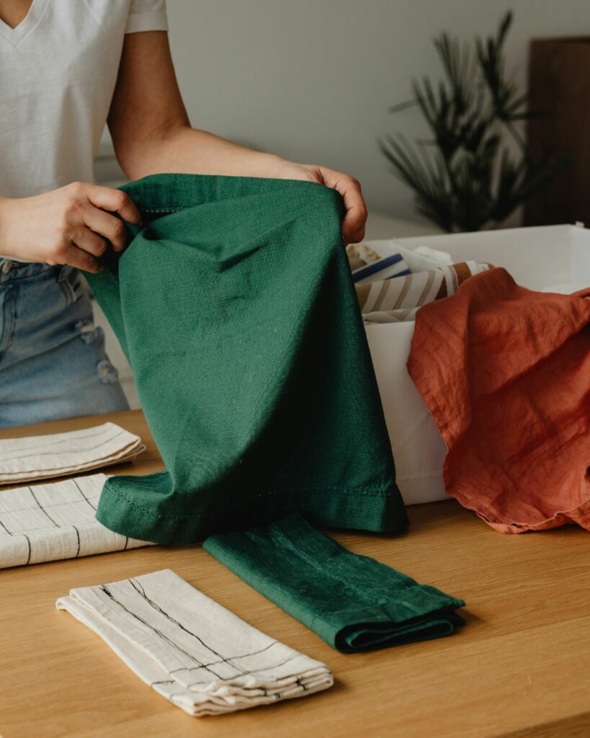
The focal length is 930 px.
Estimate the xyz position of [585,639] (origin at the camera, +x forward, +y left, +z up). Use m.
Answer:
(0.59, -0.18, -0.17)

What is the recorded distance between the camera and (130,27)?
113cm

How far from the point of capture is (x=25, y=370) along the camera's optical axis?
1.16m

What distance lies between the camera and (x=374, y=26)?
12.4ft

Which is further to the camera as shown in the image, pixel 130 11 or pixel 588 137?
pixel 588 137

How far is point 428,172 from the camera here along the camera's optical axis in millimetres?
3975

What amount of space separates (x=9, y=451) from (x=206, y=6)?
2978 millimetres

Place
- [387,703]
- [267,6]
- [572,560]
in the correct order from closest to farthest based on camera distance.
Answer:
[387,703] → [572,560] → [267,6]

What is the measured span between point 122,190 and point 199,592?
39cm

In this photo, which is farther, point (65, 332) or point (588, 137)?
point (588, 137)

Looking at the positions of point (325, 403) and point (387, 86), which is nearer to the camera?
point (325, 403)

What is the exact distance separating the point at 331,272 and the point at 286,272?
4 cm

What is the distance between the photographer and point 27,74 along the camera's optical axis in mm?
1044

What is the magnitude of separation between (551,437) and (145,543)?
1.19 feet

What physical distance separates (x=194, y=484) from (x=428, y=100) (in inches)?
134

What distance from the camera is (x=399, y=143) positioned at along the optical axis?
3949 mm

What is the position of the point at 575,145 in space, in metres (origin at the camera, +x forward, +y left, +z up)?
(3.82, -1.15, 0.92)

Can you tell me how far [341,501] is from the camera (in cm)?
76

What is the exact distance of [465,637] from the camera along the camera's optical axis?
60 centimetres

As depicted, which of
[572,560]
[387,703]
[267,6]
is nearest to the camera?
[387,703]

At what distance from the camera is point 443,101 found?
368 centimetres

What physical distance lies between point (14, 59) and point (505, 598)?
2.56 feet

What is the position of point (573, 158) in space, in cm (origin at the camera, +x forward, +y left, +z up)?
(384, -115, 87)
